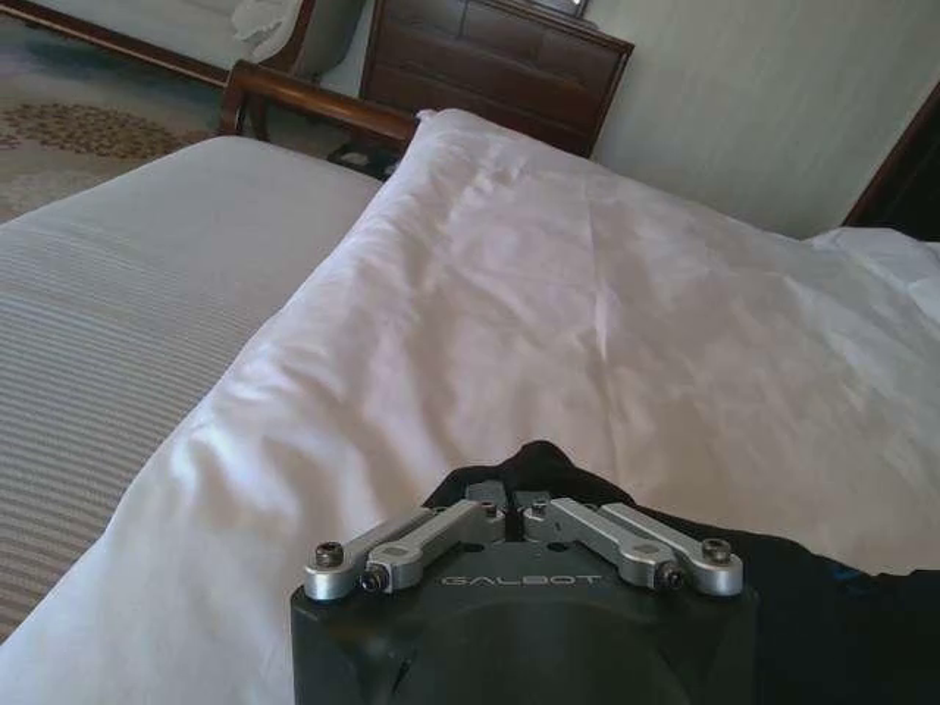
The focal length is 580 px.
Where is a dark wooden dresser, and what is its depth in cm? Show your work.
Position in the image: (514, 62)
Edge pixels: (372, 31), (613, 93)
Size in the image = √((613 − 372)² + (93 − 31)²) = 249 px
Physical size ≈ 111.8 cm
Depth = focal length × physical size ÷ size in the image = 580 × 111.8 ÷ 249 = 260.4 cm
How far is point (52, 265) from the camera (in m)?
0.75
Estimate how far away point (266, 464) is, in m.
0.36
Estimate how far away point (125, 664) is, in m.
0.24
